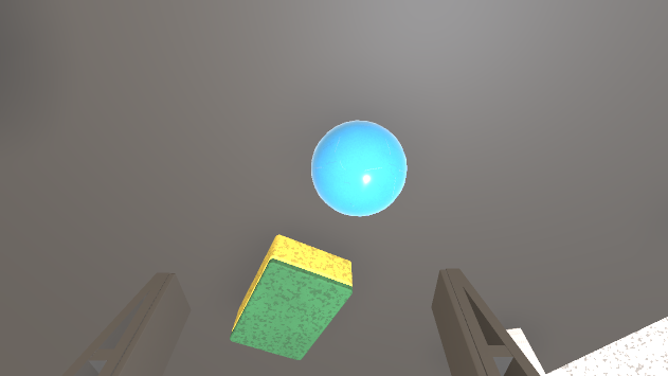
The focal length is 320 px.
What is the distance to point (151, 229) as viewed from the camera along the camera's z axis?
0.252 m

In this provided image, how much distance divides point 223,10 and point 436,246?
22.1 centimetres

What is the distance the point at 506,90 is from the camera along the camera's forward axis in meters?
0.193

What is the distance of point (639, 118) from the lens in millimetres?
200

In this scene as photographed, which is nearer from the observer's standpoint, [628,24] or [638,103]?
[628,24]

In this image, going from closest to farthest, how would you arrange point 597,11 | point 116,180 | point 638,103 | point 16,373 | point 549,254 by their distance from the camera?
1. point 597,11
2. point 638,103
3. point 116,180
4. point 549,254
5. point 16,373

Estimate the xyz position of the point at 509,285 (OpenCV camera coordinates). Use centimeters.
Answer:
(15.5, 8.6, 28.0)

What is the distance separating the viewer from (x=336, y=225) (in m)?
0.248

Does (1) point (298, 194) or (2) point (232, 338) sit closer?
(1) point (298, 194)

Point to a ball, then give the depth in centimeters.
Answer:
[359, 167], 16.1 centimeters

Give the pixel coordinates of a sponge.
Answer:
(292, 299)

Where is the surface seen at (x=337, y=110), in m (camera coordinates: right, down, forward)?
(0.002, -0.049, 0.200)

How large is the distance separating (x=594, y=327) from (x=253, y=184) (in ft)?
1.152

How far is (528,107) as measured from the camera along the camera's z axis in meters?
0.198

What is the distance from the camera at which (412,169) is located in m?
0.222

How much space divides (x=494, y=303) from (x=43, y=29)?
0.387m

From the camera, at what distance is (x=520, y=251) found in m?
0.259

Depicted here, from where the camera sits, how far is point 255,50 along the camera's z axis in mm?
182

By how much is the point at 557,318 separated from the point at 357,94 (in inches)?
11.42
